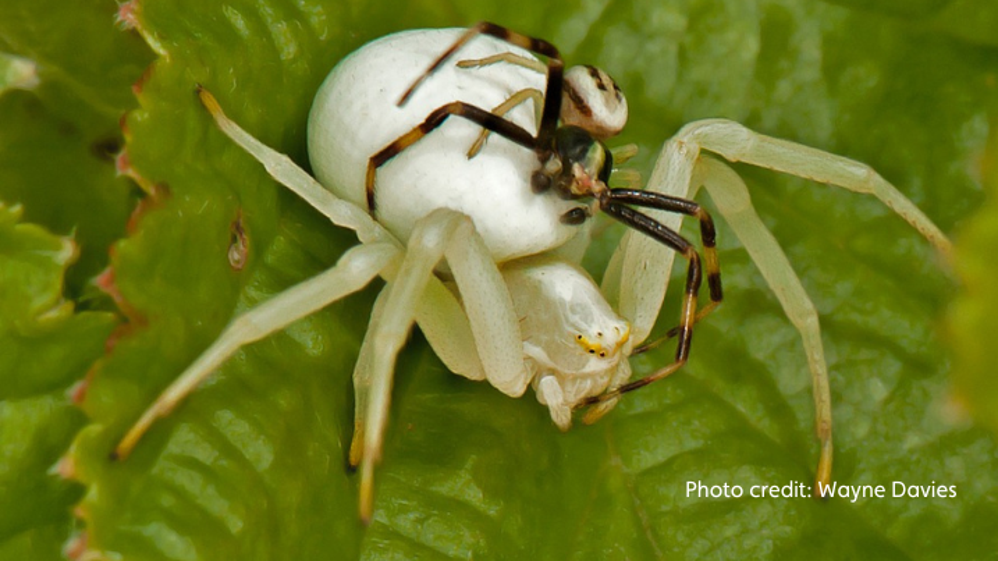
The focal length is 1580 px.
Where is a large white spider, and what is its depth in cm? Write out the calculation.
Location: (511, 224)
Edges: (216, 119), (945, 241)
Size in pixels = sqrt((945 - 216)**2 + (241 - 119)**2) = 739 px
Physical size ~ 2.0 cm
Distance from the camera = focal length * physical size / size in pixels = 1580 * 2.0 / 739 = 4.3 cm
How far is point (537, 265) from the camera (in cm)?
4.4
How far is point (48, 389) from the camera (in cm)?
3.9
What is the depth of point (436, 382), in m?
0.04
